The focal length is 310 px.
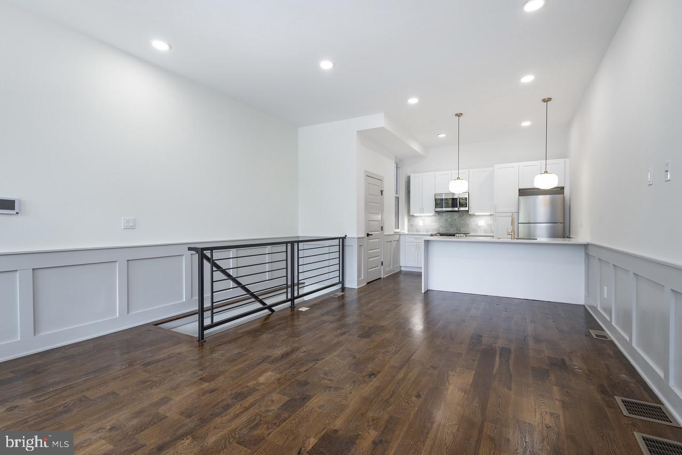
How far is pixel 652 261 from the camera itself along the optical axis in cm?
209

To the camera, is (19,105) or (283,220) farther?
(283,220)

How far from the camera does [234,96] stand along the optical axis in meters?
4.53

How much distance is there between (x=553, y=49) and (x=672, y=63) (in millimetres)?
1599

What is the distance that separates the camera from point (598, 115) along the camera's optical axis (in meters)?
3.71

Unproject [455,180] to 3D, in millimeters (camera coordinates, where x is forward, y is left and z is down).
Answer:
(5508, -2010, -824)

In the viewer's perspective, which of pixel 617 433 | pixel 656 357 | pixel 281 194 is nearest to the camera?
pixel 617 433

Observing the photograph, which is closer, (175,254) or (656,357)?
(656,357)

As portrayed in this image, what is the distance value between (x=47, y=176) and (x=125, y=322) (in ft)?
5.33

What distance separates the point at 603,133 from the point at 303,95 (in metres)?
3.68

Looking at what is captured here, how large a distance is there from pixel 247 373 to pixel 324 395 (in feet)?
2.26

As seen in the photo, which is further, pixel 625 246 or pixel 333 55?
pixel 333 55

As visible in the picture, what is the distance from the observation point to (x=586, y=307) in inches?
162

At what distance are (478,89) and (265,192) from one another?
3.52 meters

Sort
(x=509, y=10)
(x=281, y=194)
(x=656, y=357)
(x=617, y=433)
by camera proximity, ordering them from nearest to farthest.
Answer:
(x=617, y=433) < (x=656, y=357) < (x=509, y=10) < (x=281, y=194)

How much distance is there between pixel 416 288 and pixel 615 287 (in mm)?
2810

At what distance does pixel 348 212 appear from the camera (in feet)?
18.0

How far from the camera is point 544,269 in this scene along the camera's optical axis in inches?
176

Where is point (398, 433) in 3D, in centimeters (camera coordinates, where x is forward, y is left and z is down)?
(171, -31, 113)

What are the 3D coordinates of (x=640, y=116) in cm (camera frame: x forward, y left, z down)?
(243, -232, -86)

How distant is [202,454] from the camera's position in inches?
60.8

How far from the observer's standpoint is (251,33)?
9.91 ft

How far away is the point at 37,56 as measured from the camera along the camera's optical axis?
2.79 m
